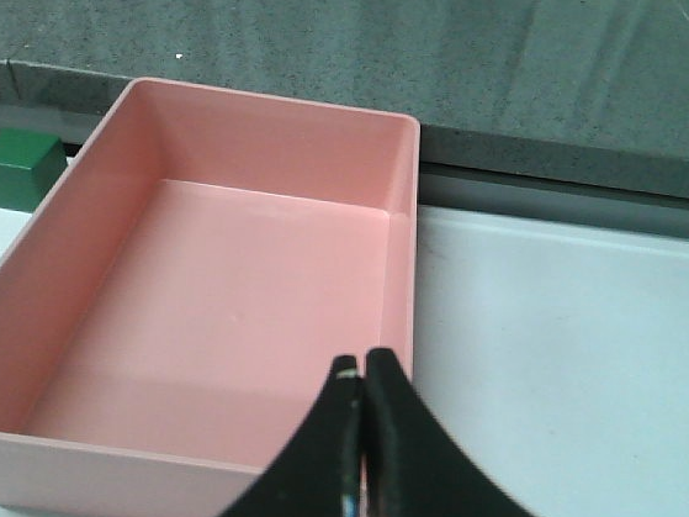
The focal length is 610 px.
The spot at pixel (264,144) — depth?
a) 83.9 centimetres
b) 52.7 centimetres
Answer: b)
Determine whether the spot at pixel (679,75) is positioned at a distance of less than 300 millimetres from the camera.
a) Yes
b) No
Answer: b)
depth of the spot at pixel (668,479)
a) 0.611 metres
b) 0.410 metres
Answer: b)
